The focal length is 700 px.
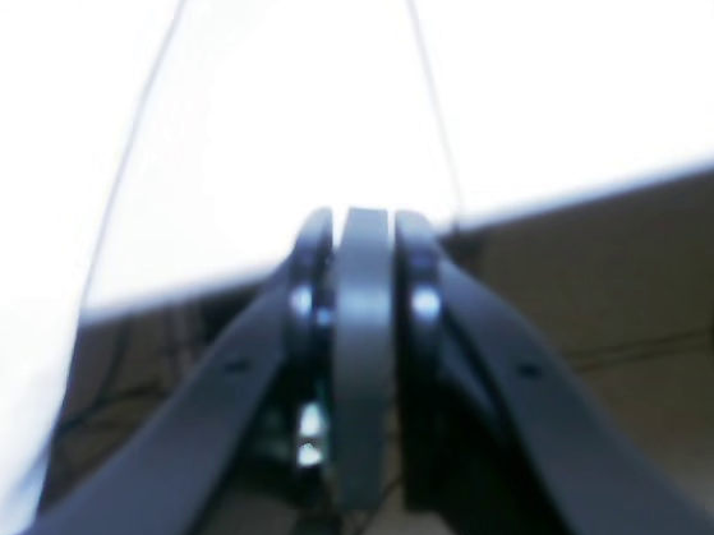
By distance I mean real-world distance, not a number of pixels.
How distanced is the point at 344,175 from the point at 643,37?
0.258 feet

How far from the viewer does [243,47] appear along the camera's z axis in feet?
0.594

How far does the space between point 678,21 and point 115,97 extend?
0.140 meters

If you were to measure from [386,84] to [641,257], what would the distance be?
0.706m

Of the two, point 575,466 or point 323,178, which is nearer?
point 575,466

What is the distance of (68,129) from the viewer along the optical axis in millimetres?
184

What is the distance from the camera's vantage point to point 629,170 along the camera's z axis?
0.163 meters

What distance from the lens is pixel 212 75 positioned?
0.181 meters

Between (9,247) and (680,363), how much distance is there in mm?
754

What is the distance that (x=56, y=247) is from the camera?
0.178 metres

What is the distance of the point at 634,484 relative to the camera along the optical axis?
0.204 feet

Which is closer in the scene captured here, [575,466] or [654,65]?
[575,466]

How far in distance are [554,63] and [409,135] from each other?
39mm

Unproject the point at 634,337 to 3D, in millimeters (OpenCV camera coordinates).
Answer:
(318, 81, 787)

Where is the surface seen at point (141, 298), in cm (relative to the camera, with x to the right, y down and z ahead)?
(-5.2, 0.8, 17.2)

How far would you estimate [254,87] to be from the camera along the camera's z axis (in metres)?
0.179

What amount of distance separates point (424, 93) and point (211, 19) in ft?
0.191

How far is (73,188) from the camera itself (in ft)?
0.592

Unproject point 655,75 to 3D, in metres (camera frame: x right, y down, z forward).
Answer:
(0.071, -0.045, 0.167)

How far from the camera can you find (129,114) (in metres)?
0.182
